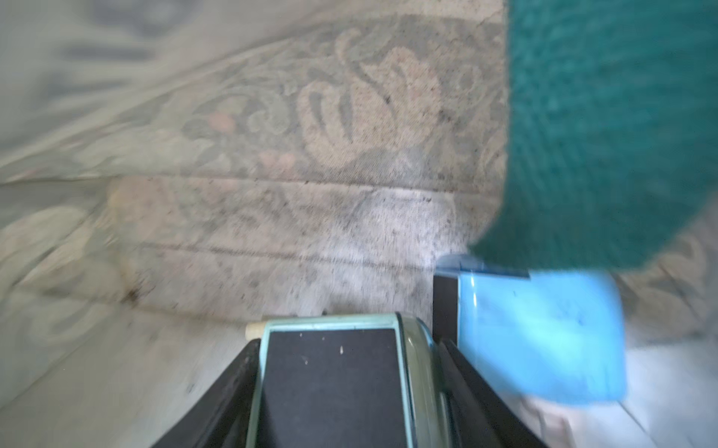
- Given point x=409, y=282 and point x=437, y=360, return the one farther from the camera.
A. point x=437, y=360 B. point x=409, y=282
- B.
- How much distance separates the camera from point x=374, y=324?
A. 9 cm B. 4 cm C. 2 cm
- A.
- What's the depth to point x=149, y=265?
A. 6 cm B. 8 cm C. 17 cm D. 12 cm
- C.
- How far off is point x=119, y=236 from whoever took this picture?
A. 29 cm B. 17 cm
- B.
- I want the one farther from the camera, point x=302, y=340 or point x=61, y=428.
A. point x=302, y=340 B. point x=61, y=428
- B.
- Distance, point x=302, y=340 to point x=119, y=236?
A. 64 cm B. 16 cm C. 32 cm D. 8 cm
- B.
